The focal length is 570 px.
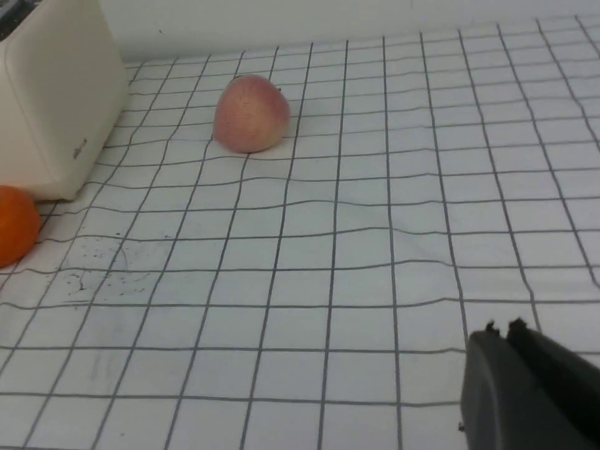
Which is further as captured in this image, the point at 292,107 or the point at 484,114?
the point at 292,107

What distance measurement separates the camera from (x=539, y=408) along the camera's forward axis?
0.09m

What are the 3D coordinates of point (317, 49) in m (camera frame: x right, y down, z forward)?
(0.023, -0.233, 0.762)

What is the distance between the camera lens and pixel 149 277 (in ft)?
1.55

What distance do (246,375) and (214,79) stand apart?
463 millimetres

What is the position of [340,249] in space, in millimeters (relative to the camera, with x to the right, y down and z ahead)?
(34, 21, 473)

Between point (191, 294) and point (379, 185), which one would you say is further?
point (379, 185)

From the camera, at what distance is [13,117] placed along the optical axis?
47.7cm

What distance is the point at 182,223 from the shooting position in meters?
0.52

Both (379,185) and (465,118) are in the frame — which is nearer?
(379,185)

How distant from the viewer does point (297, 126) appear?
626 mm

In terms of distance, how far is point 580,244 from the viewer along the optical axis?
44.5 centimetres

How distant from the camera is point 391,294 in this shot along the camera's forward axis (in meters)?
0.43

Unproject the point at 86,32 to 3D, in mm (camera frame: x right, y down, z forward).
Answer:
(-218, -196, 578)

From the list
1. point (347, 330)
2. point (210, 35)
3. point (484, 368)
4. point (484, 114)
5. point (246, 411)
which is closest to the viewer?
point (484, 368)

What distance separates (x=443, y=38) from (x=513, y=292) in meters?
0.42

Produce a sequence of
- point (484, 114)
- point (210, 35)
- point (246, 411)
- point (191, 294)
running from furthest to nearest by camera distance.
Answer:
point (210, 35) → point (484, 114) → point (191, 294) → point (246, 411)

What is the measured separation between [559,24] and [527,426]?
74.7 cm

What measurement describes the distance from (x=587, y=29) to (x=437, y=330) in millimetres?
494

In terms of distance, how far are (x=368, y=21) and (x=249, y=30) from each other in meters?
0.16

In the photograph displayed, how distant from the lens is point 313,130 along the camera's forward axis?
0.61 metres

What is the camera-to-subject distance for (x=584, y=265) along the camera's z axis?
42.9 centimetres

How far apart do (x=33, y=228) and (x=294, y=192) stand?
9.35 inches
